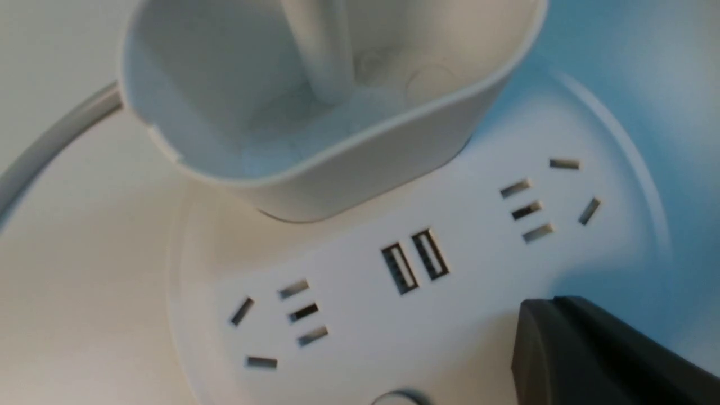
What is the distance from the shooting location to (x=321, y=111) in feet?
0.469

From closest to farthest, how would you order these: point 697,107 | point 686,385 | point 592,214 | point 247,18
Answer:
point 686,385 < point 247,18 < point 592,214 < point 697,107

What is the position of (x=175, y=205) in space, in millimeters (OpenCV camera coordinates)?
(-65, -1, 178)

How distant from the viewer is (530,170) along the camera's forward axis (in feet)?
0.458

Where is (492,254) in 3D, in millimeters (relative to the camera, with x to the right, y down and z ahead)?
(35, 12, 137)

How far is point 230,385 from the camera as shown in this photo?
0.137 metres

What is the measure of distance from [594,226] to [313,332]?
0.081 metres

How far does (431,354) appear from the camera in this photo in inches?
5.29

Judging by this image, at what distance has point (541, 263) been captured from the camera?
13.6 centimetres

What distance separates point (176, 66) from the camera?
10.3 cm

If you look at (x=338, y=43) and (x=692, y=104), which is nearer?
(x=338, y=43)

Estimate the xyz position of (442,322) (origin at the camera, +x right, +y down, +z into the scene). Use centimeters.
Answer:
(2.1, 3.0, 13.5)

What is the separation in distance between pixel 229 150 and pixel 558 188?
8.9 centimetres

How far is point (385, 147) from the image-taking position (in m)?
0.110

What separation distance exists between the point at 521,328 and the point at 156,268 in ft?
0.404

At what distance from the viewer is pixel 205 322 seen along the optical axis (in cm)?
14.0

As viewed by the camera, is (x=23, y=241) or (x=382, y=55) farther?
(x=23, y=241)

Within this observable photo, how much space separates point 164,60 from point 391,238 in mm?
71

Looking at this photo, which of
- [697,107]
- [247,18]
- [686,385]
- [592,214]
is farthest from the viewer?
[697,107]

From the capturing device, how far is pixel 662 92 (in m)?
0.168

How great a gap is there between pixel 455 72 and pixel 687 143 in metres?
0.085

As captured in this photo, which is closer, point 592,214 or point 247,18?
point 247,18

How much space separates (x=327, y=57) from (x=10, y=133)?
137 mm
